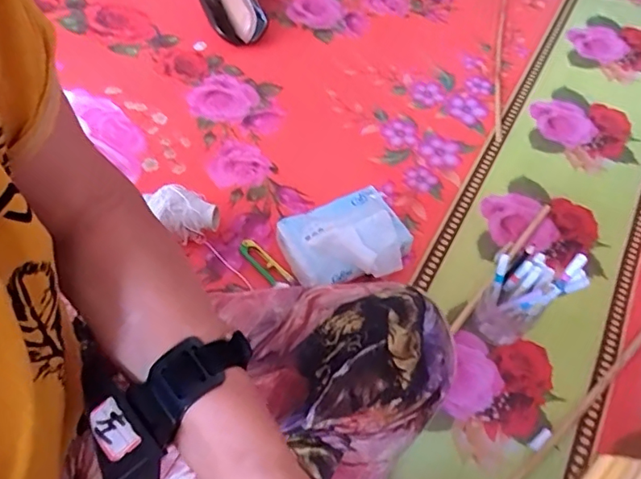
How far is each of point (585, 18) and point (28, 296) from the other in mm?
1061

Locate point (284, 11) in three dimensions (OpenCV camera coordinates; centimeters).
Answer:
(-6.5, -40.8, 95.0)

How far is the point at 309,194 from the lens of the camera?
70.5cm

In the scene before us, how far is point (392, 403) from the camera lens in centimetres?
41.8

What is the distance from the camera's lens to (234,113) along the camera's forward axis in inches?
30.87

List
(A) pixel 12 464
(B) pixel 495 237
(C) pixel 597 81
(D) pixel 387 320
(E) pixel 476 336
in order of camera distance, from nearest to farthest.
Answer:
(A) pixel 12 464 < (D) pixel 387 320 < (E) pixel 476 336 < (B) pixel 495 237 < (C) pixel 597 81

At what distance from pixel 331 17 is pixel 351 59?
11.3cm

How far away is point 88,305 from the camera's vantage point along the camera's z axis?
0.343 m

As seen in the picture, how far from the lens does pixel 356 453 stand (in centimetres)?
41.4

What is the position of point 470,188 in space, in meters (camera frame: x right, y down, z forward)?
(0.208, -0.070, 0.735)

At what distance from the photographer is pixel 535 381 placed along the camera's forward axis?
581 mm

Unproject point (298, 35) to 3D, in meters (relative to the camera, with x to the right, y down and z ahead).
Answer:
(-0.037, -0.346, 0.899)

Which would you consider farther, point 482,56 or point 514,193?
point 482,56

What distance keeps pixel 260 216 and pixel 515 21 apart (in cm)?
65.1

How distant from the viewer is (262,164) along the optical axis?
731 mm

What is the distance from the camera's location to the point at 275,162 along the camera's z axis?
0.735 metres

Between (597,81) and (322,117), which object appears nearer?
(322,117)

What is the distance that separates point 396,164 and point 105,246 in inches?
19.48

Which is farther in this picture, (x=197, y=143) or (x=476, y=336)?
(x=197, y=143)

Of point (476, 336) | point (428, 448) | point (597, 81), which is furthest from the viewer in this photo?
point (597, 81)

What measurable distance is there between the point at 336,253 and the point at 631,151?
0.524 m

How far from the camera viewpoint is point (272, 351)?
16.81 inches

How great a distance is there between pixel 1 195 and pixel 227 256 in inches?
15.87
